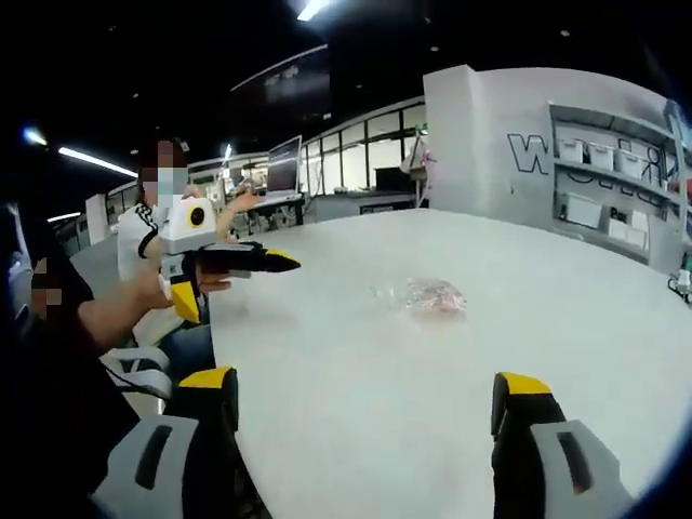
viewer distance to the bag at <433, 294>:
0.30 m
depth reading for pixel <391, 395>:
0.17 m
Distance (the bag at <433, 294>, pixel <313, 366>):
0.18 m
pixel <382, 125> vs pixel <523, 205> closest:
Pixel <523, 205>
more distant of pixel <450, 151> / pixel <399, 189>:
Pixel <399, 189>
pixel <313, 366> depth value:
0.21 m
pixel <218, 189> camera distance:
4.81 m
